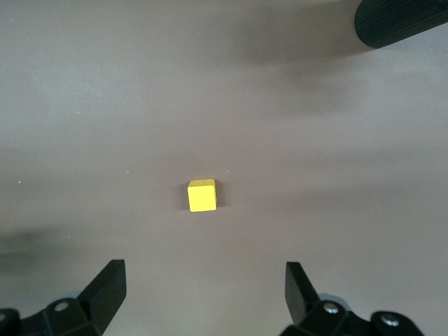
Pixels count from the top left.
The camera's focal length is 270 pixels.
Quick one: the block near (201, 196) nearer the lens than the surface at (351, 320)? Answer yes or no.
no
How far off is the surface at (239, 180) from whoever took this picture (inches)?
21.9 inches
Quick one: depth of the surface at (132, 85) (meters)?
0.517 meters
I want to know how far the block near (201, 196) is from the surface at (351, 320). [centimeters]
41.4 centimeters
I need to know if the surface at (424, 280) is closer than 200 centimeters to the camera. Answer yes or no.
yes
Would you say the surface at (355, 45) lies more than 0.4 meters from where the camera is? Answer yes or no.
yes
